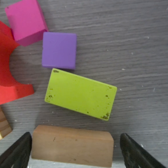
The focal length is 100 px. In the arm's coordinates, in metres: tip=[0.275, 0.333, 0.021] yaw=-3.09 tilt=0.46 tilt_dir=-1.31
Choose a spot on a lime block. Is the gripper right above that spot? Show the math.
Lime block: pixel (80, 94)
Spot straight below the gripper: (75, 137)
Gap right in the picture ≈ 0.005 m
Gap up in the picture ≈ 0.041 m
Picture right, in the arm's axes = (cos(yaw), sin(yaw)) = (cos(-3.09), sin(-3.09)) = (-0.999, -0.052)
Picture up, in the arm's axes = (-sin(yaw), cos(yaw)) = (0.052, -0.999)
Move = gap right · picture right + gap up · picture up = 0.005 · (-0.999, -0.052) + 0.041 · (0.052, -0.999) = (-0.003, -0.041) m
New position = tip + move = (0.275, 0.333) + (-0.003, -0.041) = (0.272, 0.292) m
Length of the move = √((-0.003)² + (-0.041)²) = 0.041 m
Lined up (within 0.02 m)? 0.041 ≥ 0.02, so no
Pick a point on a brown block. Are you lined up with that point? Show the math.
Brown block: pixel (72, 146)
Spot straight below the gripper: (75, 137)
Gap right in the picture ≈ -0.002 m
Gap up in the picture ≈ -0.003 m
Picture right, in the arm's axes = (cos(yaw), sin(yaw)) = (cos(-3.09), sin(-3.09)) = (-0.999, -0.052)
Picture up, in the arm's axes = (-sin(yaw), cos(yaw)) = (0.052, -0.999)
Move = gap right · picture right + gap up · picture up = -0.002 · (-0.999, -0.052) + (-0.003) · (0.052, -0.999) = (0.002, 0.003) m
New position = tip + move = (0.275, 0.333) + (0.002, 0.003) = (0.277, 0.336) m
Length of the move = √(0.002² + 0.003²) = 0.004 m
Lined up (within 0.02 m)? 0.004 < 0.02, so yes
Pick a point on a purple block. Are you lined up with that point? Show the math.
Purple block: pixel (59, 50)
Spot straight below the gripper: (75, 137)
Gap right in the picture ≈ -0.014 m
Gap up in the picture ≈ 0.077 m
Picture right, in the arm's axes = (cos(yaw), sin(yaw)) = (cos(-3.09), sin(-3.09)) = (-0.999, -0.052)
Picture up, in the arm's axes = (-sin(yaw), cos(yaw)) = (0.052, -0.999)
Move = gap right · picture right + gap up · picture up = -0.014 · (-0.999, -0.052) + 0.077 · (0.052, -0.999) = (0.018, -0.076) m
New position = tip + move = (0.275, 0.333) + (0.018, -0.076) = (0.293, 0.257) m
Length of the move = √(0.018² + (-0.076)²) = 0.078 m
Lined up (within 0.02 m)? 0.078 ≥ 0.02, so no
